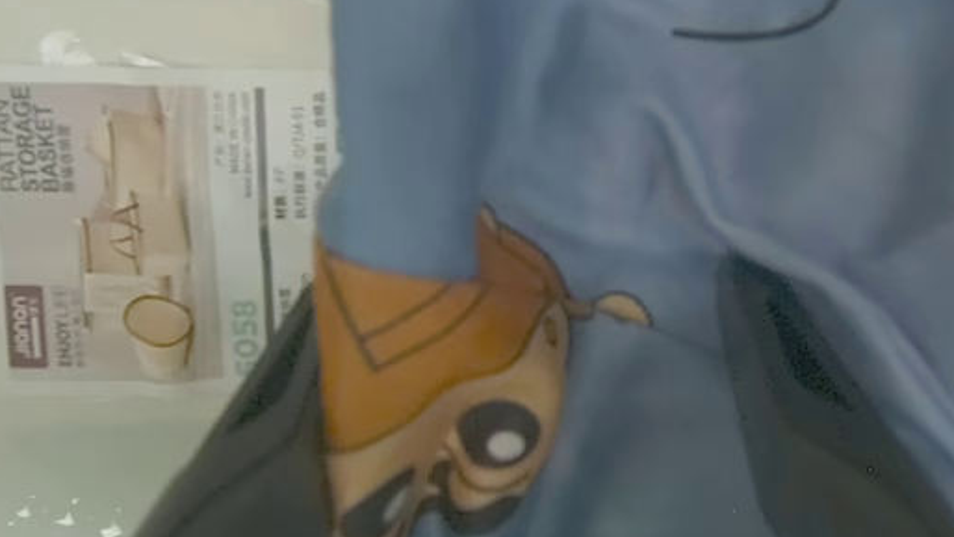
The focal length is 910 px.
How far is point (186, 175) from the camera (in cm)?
15.3
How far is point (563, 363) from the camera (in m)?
0.094
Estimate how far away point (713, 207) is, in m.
0.092
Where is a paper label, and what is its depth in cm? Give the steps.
Pixel: (158, 166)
Opposite edges: (154, 69), (154, 387)
Size in the image = 387 - 69 = 318 px
Physical size ≈ 5.5 cm
Depth = focal length × physical size / size in the image = 910 × 5.5 / 318 = 15.7 cm
